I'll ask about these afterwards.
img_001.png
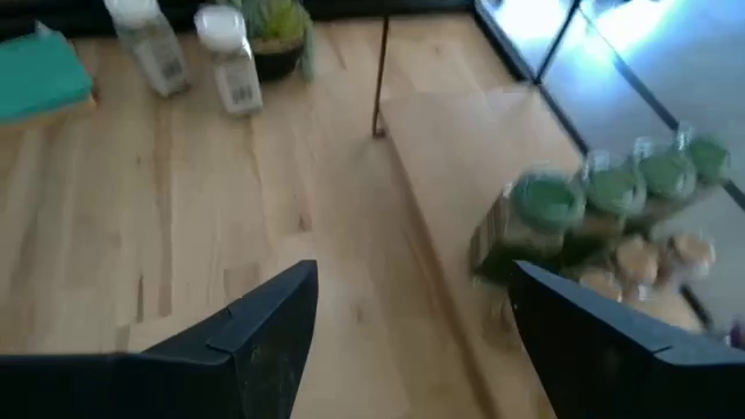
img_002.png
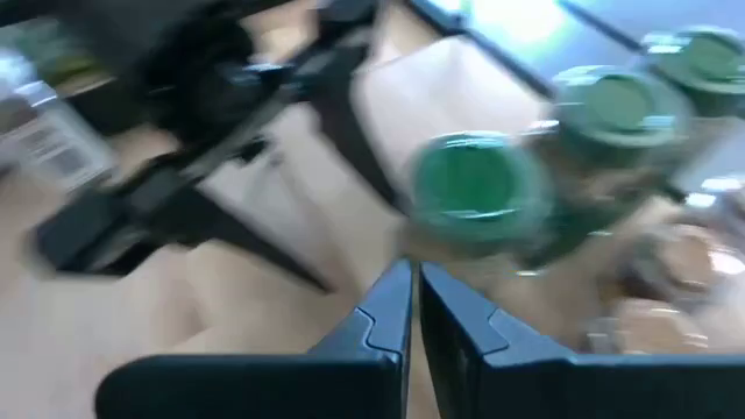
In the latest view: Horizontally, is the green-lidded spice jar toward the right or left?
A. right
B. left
A

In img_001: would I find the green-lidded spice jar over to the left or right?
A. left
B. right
B

